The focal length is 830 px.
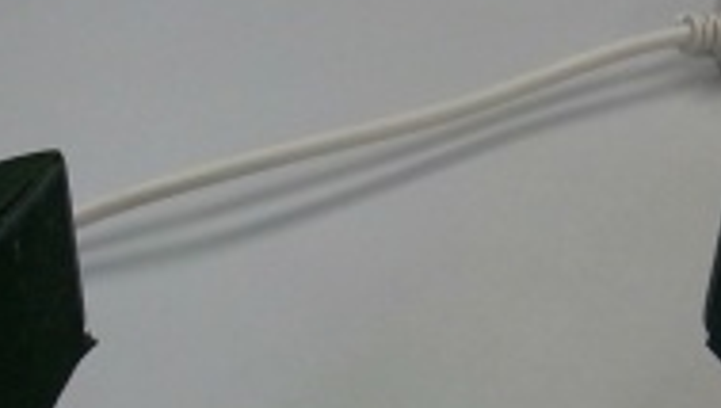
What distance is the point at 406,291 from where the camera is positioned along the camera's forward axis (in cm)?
23.8

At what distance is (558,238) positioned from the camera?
0.25 meters

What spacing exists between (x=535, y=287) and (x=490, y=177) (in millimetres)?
53

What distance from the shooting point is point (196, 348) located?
229mm

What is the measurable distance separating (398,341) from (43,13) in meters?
0.30

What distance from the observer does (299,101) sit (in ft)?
1.07

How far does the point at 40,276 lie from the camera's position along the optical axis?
3.60 inches

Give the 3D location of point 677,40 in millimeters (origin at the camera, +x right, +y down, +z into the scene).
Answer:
(112, -58, 297)

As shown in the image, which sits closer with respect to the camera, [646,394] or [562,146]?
[646,394]

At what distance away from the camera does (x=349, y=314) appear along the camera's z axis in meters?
0.23

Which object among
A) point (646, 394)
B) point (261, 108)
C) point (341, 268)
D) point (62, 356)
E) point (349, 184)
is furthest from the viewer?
point (261, 108)

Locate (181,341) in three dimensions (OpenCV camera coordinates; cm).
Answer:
(-5.1, 3.9, 23.3)

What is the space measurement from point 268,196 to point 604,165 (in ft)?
0.36

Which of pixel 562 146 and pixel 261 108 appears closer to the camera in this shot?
pixel 562 146

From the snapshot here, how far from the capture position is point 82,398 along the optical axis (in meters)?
0.22

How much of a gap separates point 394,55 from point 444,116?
0.07m

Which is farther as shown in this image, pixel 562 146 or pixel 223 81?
pixel 223 81

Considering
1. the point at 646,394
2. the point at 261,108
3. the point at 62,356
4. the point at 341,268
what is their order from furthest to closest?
the point at 261,108 → the point at 341,268 → the point at 646,394 → the point at 62,356

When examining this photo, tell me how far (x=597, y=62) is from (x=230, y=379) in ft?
0.56

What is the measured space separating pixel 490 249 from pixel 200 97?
0.488 feet

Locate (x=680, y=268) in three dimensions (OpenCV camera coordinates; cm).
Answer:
(9.0, 1.8, 23.4)

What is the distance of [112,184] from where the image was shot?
296 millimetres

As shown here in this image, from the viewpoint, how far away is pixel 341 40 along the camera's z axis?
0.36 meters
